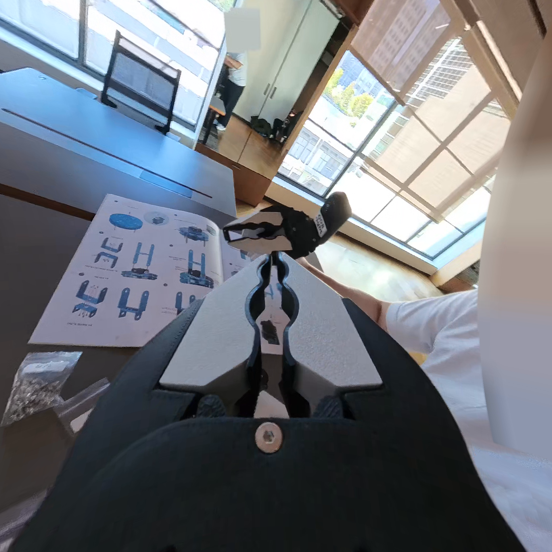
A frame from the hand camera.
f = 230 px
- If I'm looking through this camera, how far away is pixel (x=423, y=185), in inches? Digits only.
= 160.0
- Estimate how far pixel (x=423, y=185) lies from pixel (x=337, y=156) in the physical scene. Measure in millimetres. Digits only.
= 1760
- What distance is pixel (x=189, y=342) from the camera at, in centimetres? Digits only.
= 7.7
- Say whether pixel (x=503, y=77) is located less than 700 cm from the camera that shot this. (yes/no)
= Yes
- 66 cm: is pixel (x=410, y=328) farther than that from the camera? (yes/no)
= No
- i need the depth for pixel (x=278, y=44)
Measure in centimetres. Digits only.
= 252.6
